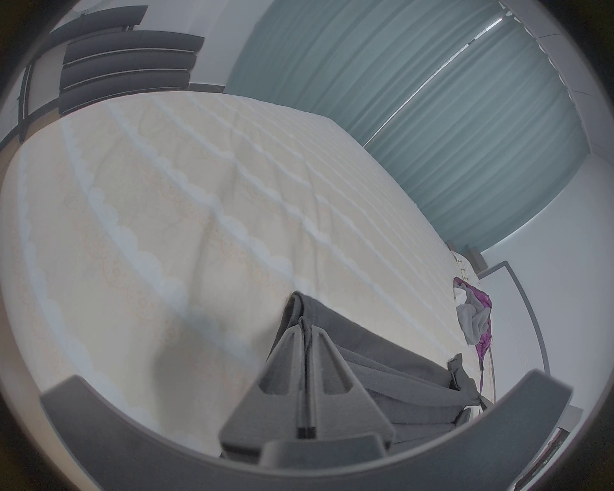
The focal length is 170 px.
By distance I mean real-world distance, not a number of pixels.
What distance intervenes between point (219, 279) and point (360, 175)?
513mm

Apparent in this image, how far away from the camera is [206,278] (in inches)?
4.23

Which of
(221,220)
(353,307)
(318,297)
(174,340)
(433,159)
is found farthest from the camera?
(433,159)

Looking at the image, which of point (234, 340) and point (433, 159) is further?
point (433, 159)

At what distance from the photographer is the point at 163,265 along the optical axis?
92 mm

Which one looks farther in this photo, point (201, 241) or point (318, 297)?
point (318, 297)

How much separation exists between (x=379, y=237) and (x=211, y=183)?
0.31m

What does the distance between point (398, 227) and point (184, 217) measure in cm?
49.4

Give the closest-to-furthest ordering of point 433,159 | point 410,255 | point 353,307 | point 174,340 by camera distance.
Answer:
point 174,340 < point 353,307 < point 410,255 < point 433,159

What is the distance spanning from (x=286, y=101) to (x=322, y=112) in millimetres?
381

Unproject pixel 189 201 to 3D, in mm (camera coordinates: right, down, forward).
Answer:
(-106, -40, 128)

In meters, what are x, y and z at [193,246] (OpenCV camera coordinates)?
(-0.086, 0.000, 0.112)

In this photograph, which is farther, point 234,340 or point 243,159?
point 243,159

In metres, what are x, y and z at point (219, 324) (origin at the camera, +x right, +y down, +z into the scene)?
(-0.059, 0.054, 0.098)

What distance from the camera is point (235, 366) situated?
0.293 ft

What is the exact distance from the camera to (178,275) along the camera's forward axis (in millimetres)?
95

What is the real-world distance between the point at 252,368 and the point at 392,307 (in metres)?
0.21

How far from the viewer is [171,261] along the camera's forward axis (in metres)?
0.10

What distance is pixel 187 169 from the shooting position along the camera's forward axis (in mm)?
144

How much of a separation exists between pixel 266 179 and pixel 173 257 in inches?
6.05

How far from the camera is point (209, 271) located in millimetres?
112

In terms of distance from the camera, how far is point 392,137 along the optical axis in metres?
1.10

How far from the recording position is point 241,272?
12.7 centimetres
